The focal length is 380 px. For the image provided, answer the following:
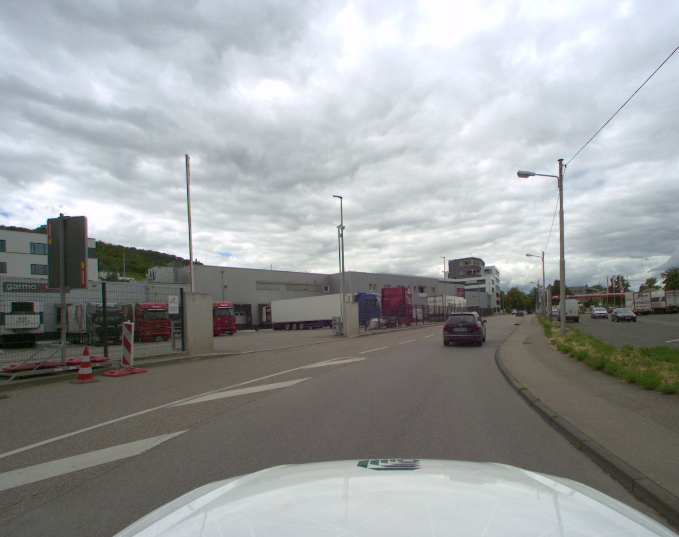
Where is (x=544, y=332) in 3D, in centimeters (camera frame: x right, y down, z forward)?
(1224, 370, 2117)

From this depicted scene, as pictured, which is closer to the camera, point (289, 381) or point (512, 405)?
point (512, 405)

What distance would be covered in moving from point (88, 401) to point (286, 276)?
63095mm

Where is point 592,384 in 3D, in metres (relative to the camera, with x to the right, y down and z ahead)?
(4.71, 2.11, 6.40)

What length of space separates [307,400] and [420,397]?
79.5 inches

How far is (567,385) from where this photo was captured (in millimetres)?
6461

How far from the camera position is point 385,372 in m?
9.55

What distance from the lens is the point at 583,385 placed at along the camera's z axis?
635 centimetres

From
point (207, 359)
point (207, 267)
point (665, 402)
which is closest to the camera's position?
point (665, 402)

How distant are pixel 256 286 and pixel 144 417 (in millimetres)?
60810

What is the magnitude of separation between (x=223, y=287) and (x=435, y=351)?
51957 millimetres

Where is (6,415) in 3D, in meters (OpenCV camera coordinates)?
(-4.83, 2.15, 5.99)

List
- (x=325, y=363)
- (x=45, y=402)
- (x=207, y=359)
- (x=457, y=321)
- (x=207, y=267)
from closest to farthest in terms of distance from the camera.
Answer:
(x=45, y=402)
(x=325, y=363)
(x=207, y=359)
(x=457, y=321)
(x=207, y=267)

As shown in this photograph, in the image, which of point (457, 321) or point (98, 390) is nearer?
point (98, 390)

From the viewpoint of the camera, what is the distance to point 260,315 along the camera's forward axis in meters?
65.0

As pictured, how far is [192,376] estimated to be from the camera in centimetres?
942

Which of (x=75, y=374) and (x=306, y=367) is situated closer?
(x=75, y=374)

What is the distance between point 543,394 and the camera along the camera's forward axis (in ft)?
19.7

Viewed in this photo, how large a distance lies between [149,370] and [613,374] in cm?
1108

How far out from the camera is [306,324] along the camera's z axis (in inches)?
1907

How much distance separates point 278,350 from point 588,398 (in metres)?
12.6

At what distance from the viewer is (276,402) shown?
21.6 ft

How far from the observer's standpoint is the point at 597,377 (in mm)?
6999
